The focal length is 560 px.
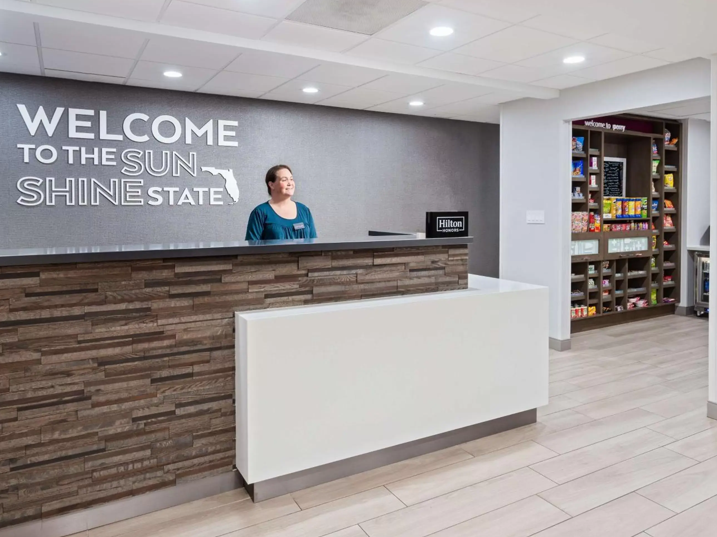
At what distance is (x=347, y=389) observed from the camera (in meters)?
2.66

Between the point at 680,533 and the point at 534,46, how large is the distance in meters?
2.93

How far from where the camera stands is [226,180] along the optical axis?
5261 mm

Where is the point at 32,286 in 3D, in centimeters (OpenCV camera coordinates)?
(-127, 7, 215)

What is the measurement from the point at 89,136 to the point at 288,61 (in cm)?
186

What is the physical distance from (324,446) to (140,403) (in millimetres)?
864

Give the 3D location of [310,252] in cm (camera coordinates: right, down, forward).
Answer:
(-24, -8, 275)

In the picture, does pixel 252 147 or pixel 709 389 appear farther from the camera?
pixel 252 147

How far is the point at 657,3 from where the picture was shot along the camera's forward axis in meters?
2.86

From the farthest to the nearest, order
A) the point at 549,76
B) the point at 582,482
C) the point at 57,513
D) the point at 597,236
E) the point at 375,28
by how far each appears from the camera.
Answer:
the point at 597,236, the point at 549,76, the point at 375,28, the point at 582,482, the point at 57,513

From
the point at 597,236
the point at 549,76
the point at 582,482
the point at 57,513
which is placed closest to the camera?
the point at 57,513

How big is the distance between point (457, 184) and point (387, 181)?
101cm

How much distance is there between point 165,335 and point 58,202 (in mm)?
2742

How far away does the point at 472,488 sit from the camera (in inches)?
107

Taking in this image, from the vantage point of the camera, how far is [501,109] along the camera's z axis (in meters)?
5.76

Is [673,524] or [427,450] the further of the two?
[427,450]

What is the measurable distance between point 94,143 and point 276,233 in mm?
1883

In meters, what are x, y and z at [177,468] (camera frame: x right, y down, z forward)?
(-0.81, 0.90, 2.49)

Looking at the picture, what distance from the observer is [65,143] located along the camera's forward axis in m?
4.49

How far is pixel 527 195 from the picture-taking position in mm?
5571

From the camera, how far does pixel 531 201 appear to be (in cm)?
554

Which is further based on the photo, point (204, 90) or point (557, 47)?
point (204, 90)

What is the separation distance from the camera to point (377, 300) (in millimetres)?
2896
